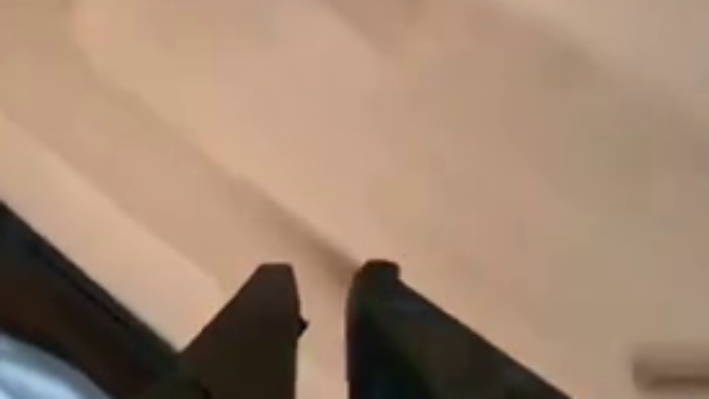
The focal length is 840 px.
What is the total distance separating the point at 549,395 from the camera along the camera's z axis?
7.3 centimetres

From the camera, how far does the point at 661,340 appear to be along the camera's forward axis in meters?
0.221

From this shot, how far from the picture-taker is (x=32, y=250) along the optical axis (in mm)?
333

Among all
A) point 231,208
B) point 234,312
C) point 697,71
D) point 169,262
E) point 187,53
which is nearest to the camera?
point 234,312

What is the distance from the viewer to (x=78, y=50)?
266 millimetres

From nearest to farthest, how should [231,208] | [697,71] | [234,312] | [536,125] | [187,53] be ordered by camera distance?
1. [234,312]
2. [697,71]
3. [536,125]
4. [187,53]
5. [231,208]

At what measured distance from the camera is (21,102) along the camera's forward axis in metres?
0.293

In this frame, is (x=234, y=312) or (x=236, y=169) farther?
(x=236, y=169)

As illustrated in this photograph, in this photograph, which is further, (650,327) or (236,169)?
(236,169)

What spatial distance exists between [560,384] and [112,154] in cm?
16.0

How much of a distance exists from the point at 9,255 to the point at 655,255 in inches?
9.83

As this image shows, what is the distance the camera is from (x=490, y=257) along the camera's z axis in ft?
0.762

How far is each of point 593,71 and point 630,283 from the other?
5.6 cm

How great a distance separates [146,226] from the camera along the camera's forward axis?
29.4 cm

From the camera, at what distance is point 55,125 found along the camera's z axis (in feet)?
0.951

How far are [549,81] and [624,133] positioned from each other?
0.066 feet

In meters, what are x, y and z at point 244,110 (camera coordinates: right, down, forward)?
(-0.033, -0.027, 0.247)

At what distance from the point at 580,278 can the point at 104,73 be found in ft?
0.517

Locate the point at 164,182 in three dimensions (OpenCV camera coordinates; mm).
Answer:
(-65, -6, 278)

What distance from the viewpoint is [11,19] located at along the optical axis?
274mm

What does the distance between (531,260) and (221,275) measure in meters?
0.110

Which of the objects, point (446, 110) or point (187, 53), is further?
point (187, 53)

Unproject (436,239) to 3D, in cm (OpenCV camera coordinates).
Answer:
(2.1, 1.1, 23.7)
